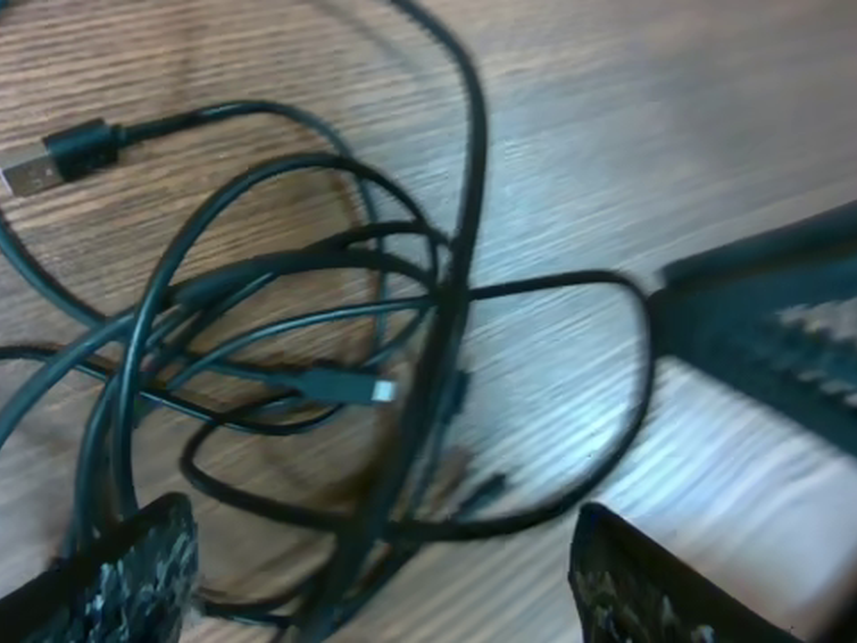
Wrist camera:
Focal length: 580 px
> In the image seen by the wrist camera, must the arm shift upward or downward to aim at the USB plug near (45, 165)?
Up.
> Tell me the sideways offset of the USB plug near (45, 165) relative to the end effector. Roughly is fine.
9 centimetres to the left.
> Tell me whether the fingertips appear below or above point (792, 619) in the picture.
Above.
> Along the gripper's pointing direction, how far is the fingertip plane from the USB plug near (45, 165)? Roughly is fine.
About 9 centimetres.
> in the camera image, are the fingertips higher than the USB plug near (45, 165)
No.
